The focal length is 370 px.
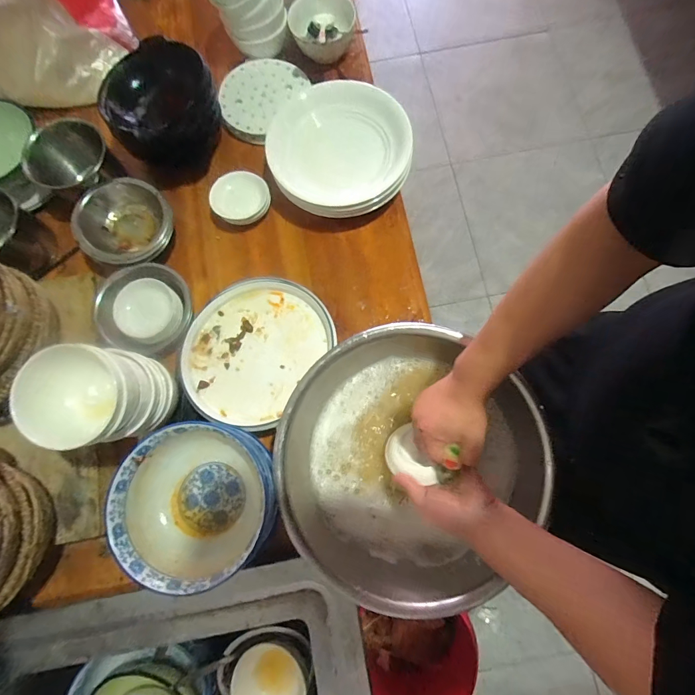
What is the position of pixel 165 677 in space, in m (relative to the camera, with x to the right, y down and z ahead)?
(-0.263, 0.481, 0.544)

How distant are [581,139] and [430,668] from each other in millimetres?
1897

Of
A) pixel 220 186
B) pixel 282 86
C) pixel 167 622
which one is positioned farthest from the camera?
pixel 282 86

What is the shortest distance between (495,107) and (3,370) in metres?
1.771

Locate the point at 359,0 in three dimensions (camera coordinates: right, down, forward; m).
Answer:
(0.056, -1.507, 1.639)

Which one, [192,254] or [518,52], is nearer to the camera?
[192,254]

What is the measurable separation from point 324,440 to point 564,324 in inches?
14.21

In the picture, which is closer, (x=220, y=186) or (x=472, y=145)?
(x=220, y=186)

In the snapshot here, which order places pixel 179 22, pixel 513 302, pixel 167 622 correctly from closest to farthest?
pixel 513 302 < pixel 167 622 < pixel 179 22

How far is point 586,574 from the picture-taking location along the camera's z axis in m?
0.332

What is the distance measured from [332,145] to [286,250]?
19.5 centimetres

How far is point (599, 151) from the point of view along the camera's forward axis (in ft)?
4.738

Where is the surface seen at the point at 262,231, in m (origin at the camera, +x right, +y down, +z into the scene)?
(-0.149, -0.207, 0.675)

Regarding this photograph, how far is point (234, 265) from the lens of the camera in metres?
0.677

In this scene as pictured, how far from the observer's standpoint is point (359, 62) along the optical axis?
0.752m

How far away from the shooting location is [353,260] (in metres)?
0.660

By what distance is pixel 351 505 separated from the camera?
0.538 metres

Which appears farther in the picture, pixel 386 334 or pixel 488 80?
pixel 488 80

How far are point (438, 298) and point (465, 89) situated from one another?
88.5cm

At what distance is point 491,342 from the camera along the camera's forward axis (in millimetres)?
404

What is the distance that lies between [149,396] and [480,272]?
118.6cm

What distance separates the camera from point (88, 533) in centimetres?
55.0

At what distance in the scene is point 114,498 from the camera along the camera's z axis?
1.546 feet
